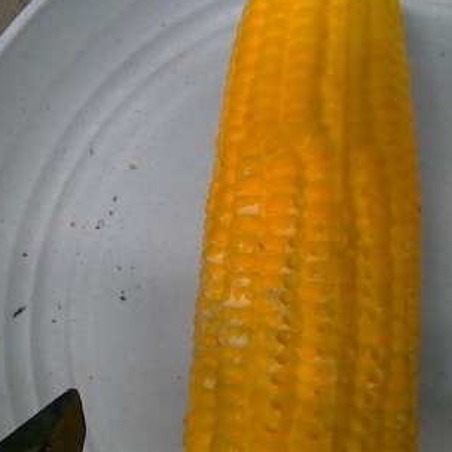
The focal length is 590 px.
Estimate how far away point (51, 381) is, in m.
0.157
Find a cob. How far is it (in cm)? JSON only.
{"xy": [301, 428], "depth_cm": 10.9}
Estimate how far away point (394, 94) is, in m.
0.123
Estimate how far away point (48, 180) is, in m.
0.155
